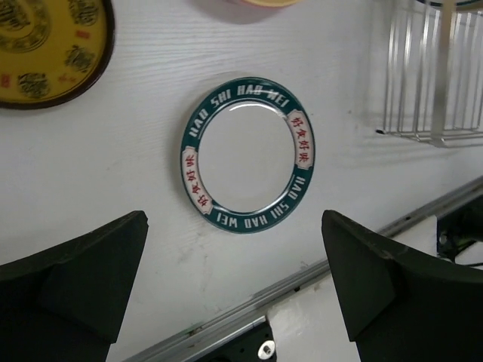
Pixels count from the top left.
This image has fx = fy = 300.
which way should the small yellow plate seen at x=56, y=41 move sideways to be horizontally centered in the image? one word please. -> right
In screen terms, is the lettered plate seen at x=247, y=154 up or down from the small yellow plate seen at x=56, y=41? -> down
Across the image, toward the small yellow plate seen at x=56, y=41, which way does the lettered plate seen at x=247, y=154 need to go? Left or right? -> left
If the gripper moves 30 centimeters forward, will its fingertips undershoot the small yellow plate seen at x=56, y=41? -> No.
